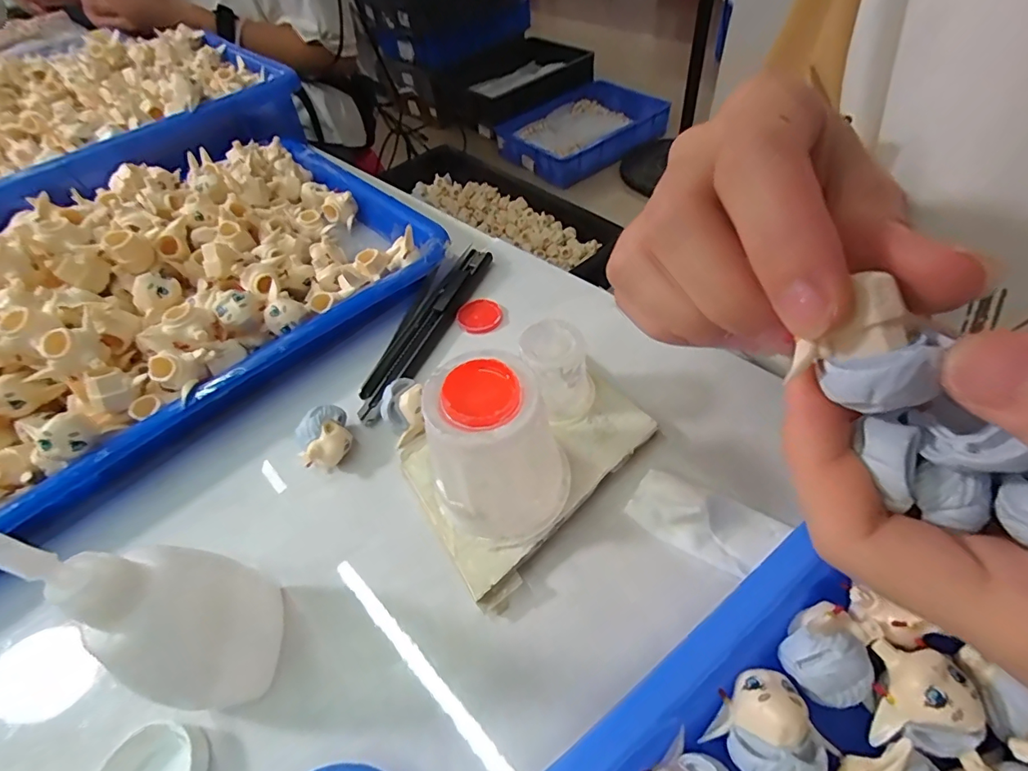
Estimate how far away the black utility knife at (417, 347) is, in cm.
27.6
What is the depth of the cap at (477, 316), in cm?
28.0
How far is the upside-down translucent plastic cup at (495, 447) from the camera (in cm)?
17.9
